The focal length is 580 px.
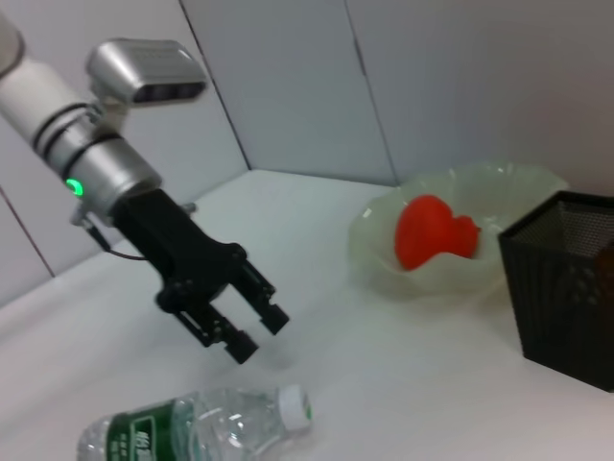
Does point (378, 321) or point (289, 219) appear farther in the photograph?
point (289, 219)

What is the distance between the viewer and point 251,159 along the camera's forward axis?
1.11 meters

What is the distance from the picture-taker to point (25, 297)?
920 mm

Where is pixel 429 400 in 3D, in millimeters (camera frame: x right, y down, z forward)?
(88, 127, 441)

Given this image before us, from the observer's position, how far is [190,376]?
57.6 centimetres

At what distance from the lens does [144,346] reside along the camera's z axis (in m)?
0.66

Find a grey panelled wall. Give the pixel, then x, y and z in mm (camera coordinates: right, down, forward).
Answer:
(289, 86), at (-37, -224, 900)

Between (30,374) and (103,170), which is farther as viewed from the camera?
(30,374)

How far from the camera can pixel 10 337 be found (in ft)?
2.63

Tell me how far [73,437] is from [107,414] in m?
0.04

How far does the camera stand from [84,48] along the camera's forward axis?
0.93 metres

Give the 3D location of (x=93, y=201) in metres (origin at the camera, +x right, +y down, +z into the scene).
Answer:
(-0.171, -0.024, 0.455)

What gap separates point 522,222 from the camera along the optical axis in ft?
1.36

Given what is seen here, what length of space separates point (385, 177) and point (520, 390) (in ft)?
1.54

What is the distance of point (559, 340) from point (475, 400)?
7.4 centimetres

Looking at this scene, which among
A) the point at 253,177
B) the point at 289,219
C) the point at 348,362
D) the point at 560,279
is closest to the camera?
the point at 560,279

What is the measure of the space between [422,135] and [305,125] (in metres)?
0.24

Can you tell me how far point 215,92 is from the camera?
3.516ft
